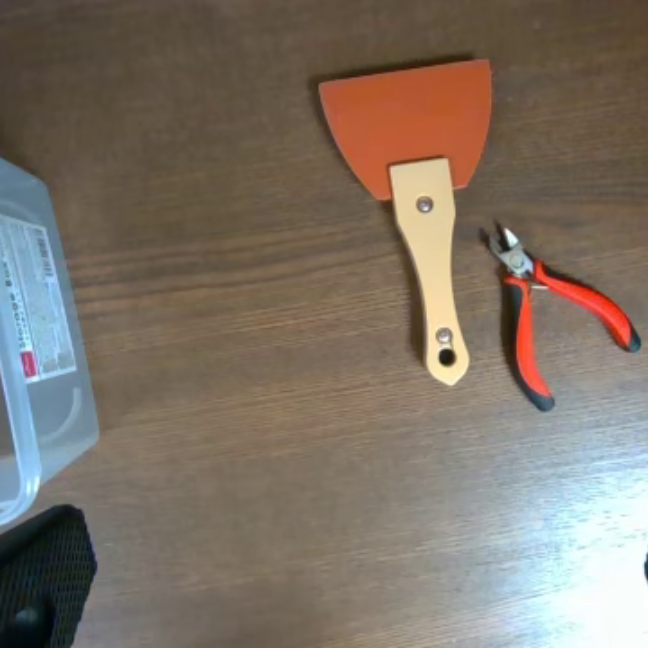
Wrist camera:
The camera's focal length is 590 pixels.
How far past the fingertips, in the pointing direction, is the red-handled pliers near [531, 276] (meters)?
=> 0.255
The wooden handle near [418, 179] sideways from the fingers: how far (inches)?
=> 1.2 to the right
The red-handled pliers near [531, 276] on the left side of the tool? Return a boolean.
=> False
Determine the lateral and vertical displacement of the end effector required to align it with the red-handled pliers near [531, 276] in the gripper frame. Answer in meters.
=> 0.098 to the right; 0.048 down
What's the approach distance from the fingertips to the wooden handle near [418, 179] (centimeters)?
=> 26.6
